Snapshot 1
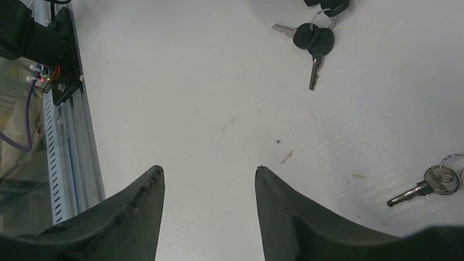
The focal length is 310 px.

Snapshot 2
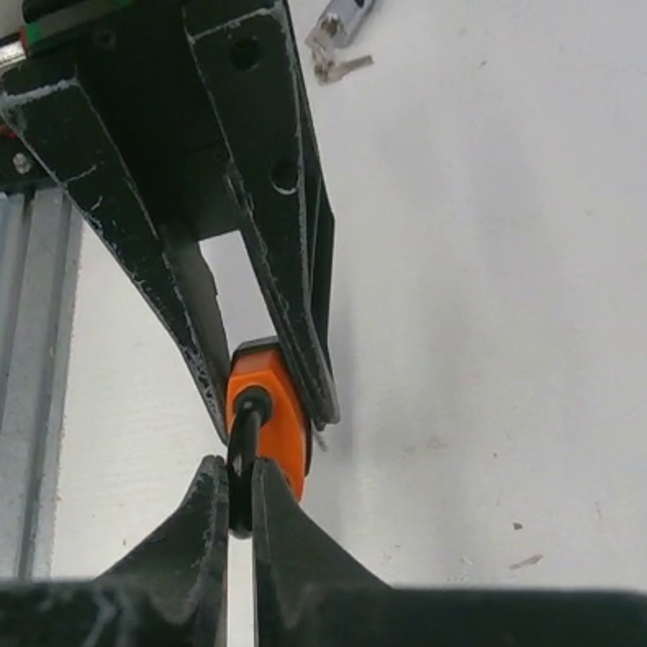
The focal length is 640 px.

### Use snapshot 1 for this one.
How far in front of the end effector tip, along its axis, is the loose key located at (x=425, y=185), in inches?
0.8

